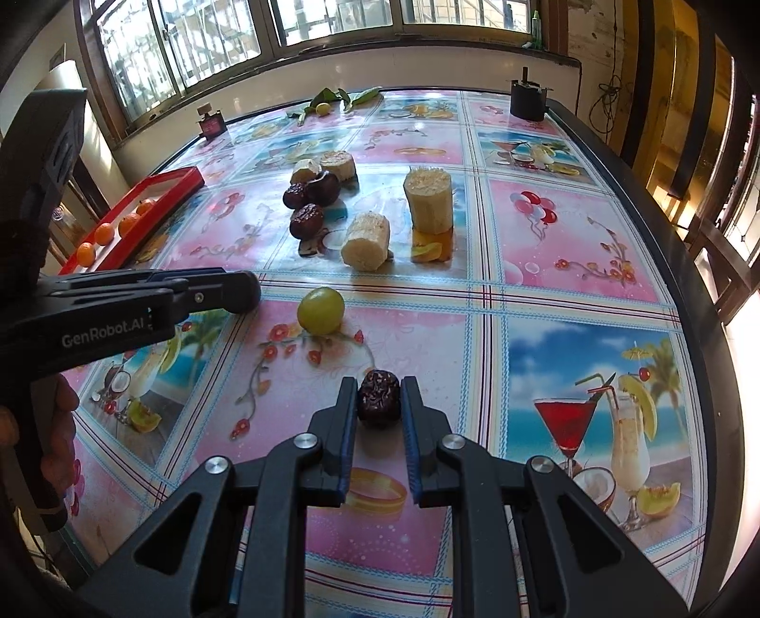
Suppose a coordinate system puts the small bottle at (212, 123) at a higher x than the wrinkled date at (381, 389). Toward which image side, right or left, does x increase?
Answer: Left
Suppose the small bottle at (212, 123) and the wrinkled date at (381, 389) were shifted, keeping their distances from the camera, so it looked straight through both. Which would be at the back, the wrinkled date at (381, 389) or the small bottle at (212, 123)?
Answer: The small bottle
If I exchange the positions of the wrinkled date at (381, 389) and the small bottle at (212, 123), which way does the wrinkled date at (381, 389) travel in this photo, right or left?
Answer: Left
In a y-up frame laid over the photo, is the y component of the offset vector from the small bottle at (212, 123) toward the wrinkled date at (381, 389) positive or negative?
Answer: Negative
